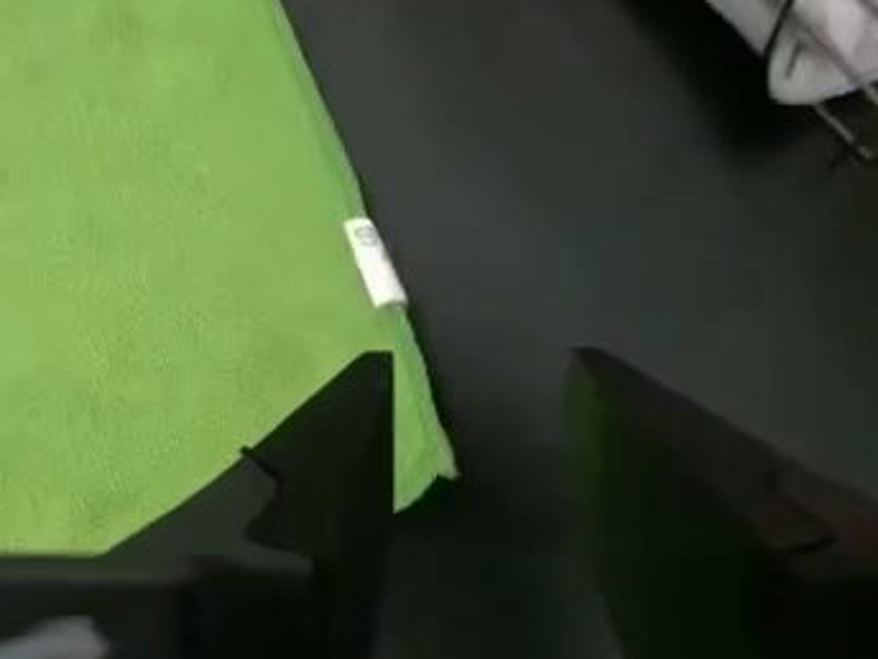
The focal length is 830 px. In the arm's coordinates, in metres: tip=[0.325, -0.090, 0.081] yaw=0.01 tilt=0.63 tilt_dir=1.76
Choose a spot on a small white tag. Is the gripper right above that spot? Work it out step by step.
Small white tag: at (376, 259)
Going straight down, the gripper lands at: (493, 418)
Offset right in the image ≈ -0.027 m
Offset up in the image ≈ 0.037 m
Image right, in the arm's axes = (cos(yaw), sin(yaw)) = (cos(0.01), sin(0.01)) = (1.000, 0.010)
Image up, in the arm's axes = (-sin(yaw), cos(yaw)) = (-0.010, 1.000)
Move = offset right × image right + offset up × image up = -0.027 × (1.000, 0.010) + 0.037 × (-0.010, 1.000) = (-0.027, 0.037) m
New position = tip + move = (0.325, -0.090) + (-0.027, 0.037) = (0.298, -0.053) m
Length of the move = √((-0.027)² + 0.037²) = 0.046 m
Lined up (within 0.02 m)? 0.046 ≥ 0.02, so no
